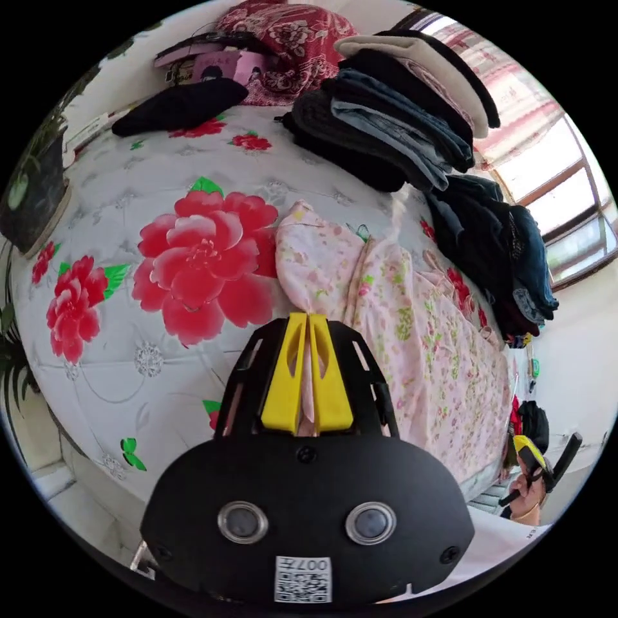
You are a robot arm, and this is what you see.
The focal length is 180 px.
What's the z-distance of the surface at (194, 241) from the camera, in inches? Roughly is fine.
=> I'd estimate 7 in.
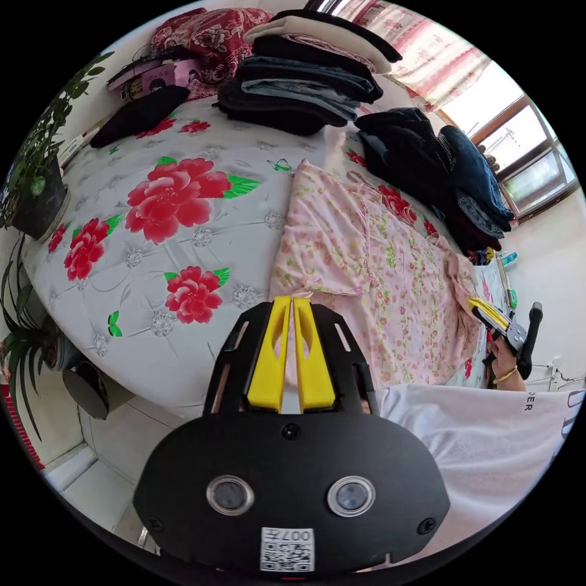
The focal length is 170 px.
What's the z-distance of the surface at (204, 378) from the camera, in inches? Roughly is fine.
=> I'd estimate 8 in.
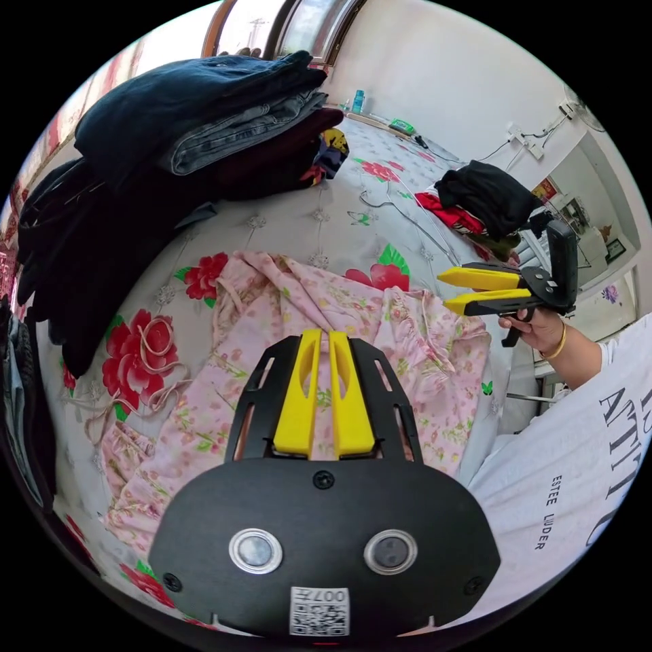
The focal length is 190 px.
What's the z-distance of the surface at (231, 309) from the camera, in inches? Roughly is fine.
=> I'd estimate 9 in.
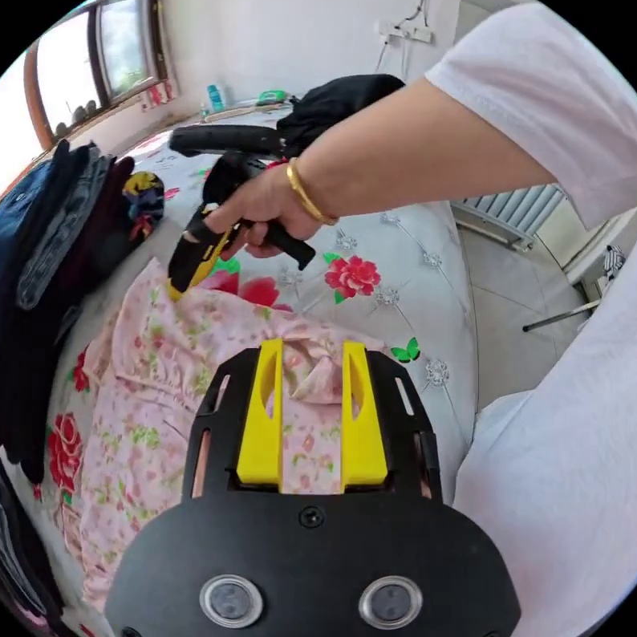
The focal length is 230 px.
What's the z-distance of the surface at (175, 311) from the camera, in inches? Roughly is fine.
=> I'd estimate 13 in.
